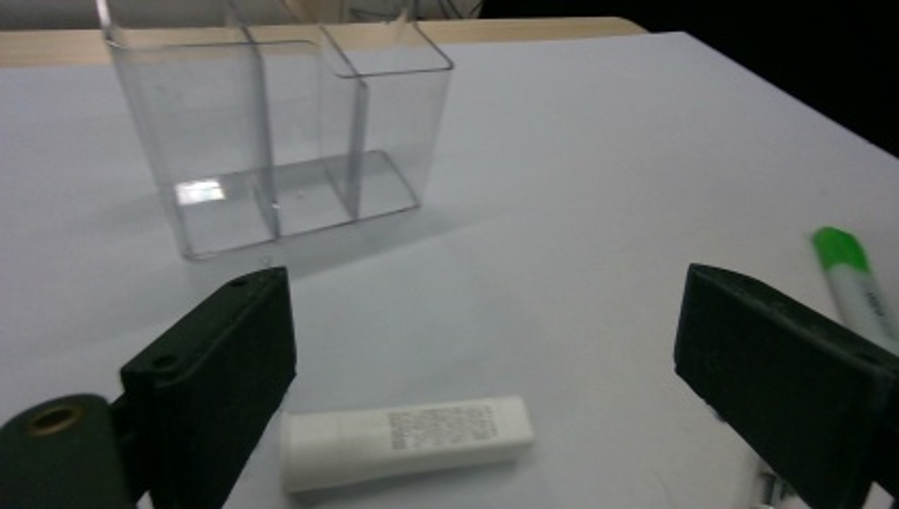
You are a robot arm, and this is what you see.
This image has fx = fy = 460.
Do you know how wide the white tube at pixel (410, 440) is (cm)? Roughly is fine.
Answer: around 2 cm
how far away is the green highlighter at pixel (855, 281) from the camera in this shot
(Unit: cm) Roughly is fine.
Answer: around 28 cm
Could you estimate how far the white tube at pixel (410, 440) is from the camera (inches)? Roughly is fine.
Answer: around 6 in
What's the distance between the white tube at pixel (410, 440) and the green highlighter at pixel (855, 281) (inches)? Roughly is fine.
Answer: around 12 in
